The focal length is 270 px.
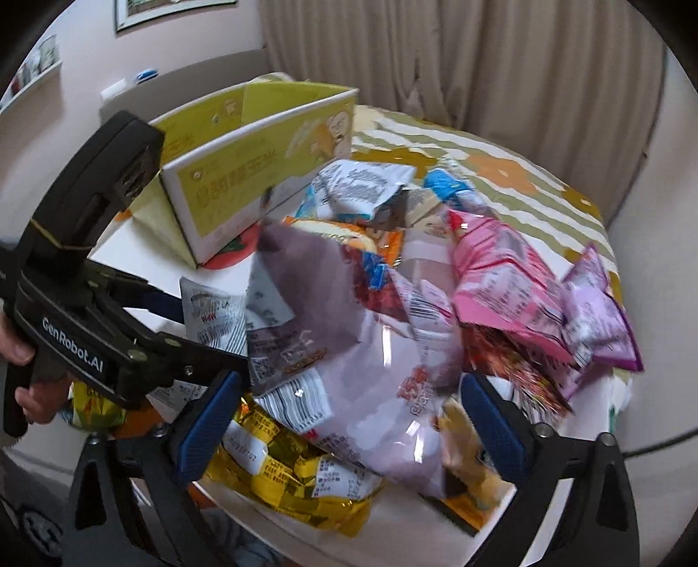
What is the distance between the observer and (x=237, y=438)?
0.109m

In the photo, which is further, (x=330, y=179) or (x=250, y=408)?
(x=330, y=179)

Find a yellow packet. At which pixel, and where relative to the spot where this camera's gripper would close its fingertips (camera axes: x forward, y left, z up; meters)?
(296, 476), offset (-0.026, 0.026, -0.047)

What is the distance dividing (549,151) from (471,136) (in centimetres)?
43.1

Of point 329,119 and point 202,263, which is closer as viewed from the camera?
point 202,263

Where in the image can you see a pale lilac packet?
(380, 384)

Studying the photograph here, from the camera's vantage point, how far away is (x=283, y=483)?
0.331 ft

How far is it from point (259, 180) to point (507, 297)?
25.7 centimetres

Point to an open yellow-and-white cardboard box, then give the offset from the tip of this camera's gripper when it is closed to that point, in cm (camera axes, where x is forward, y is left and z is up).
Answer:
(261, 157), offset (10.9, 9.2, 18.1)

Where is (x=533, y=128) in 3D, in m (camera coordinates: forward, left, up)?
(0.835, -0.854, 0.792)

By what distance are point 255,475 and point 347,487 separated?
0.045 meters

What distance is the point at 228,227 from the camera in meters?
0.258

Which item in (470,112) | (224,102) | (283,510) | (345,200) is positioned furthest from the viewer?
(470,112)

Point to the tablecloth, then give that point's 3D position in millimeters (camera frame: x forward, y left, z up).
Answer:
(502, 175), at (772, -543, 439)

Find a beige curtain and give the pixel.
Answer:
(480, 57)

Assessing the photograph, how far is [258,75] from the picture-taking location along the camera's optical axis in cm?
110.9

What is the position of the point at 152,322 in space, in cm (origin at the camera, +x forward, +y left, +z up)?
(21.5, 19.9, -2.5)

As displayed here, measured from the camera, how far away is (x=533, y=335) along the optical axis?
5.64 inches

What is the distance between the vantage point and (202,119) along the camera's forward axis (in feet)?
1.116

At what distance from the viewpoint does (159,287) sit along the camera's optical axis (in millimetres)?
247

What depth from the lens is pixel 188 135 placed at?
0.336m

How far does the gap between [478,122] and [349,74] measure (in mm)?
771
